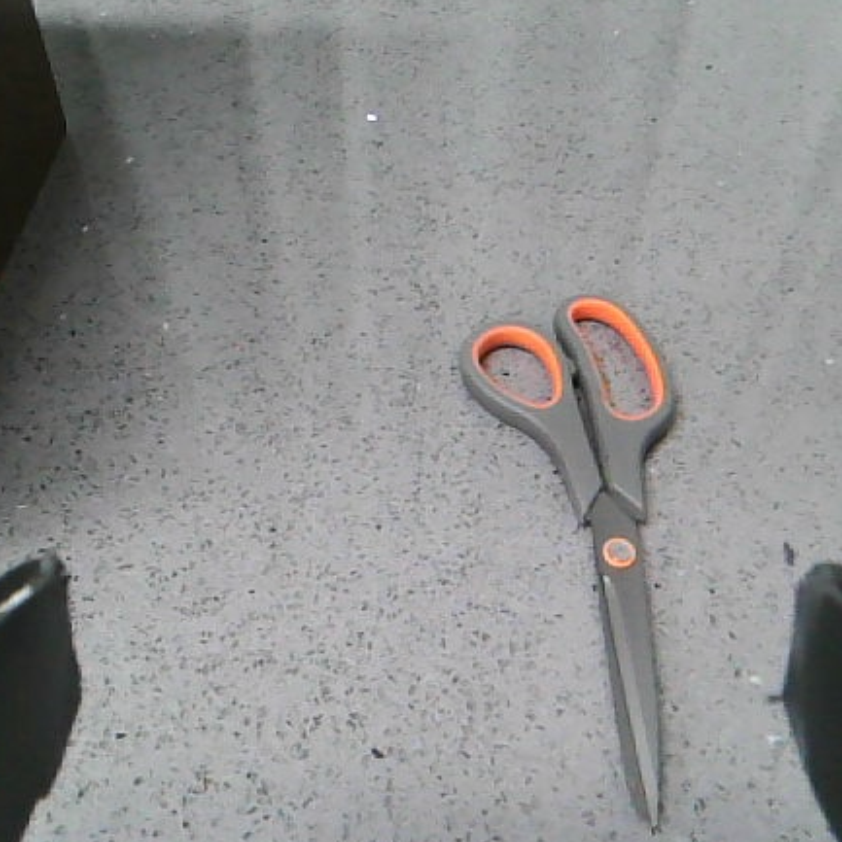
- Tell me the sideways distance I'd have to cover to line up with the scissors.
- Close to 56 millimeters to the right.
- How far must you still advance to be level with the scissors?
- 209 millimeters.
